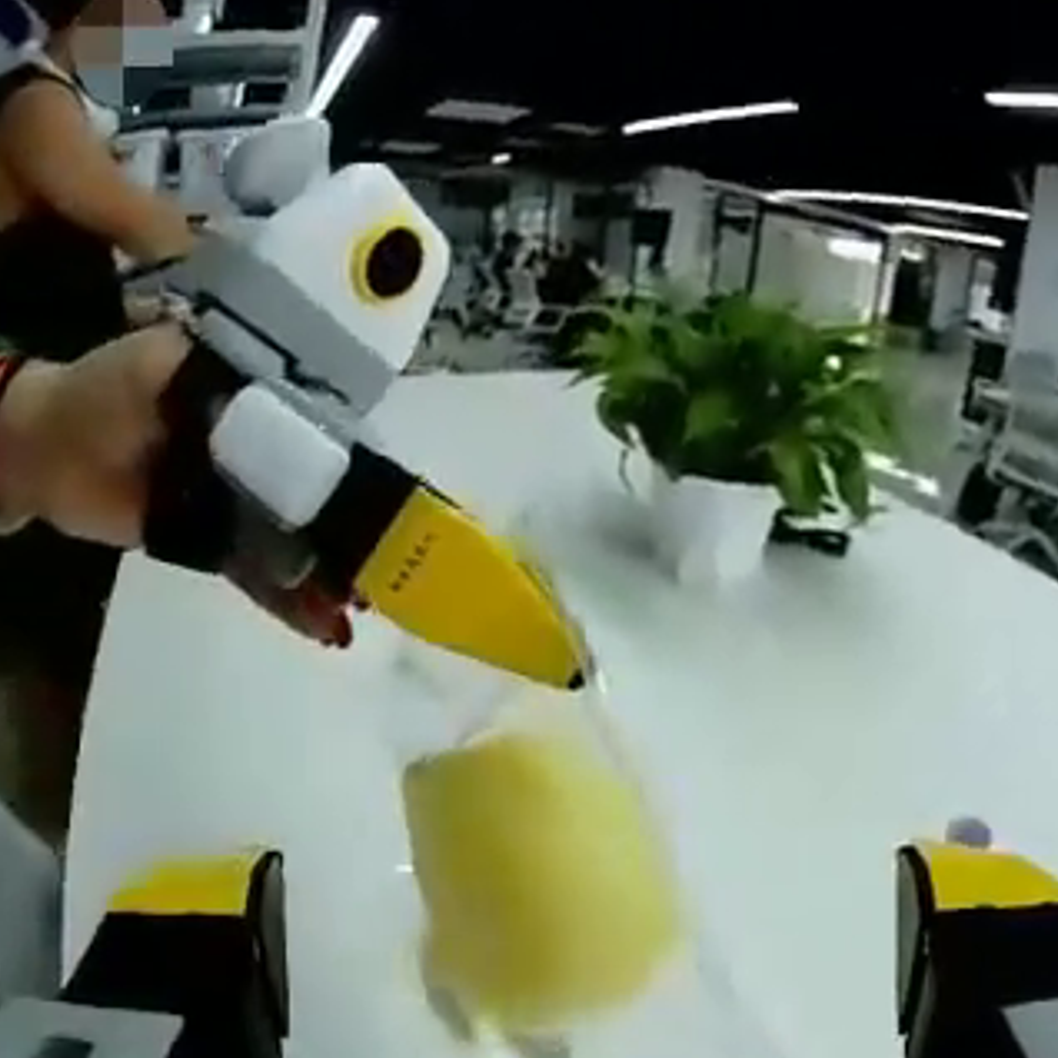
In standard pixel coordinates, does the green plant near column 743, row 394 have a smaller x-coordinate than the round yellow silicone block near column 543, row 876?
[a] no
[b] yes
Answer: [a]
Sweeping the green plant near column 743, row 394 away from the round yellow silicone block near column 543, row 876 means moving it which way in the image, right or left?
[a] right
[b] left
Answer: [a]
If this photo were rotated a quarter turn clockwise, which part would the white strip near column 367, row 21 end up in, top or bottom?
[a] top
[b] bottom
Answer: [a]
In a depth visualization where nearer surfaces are drawn brighter, which would appear brighter, the green plant near column 743, row 394 or the white strip near column 367, row 21?
[a] the green plant
[b] the white strip
Answer: [a]
In OpenGL-style texture coordinates with v = 0 at the bottom of the image, which has the greater v, the white strip near column 367, row 21 or the green plant near column 743, row 394?
[a] the white strip
[b] the green plant
Answer: [a]
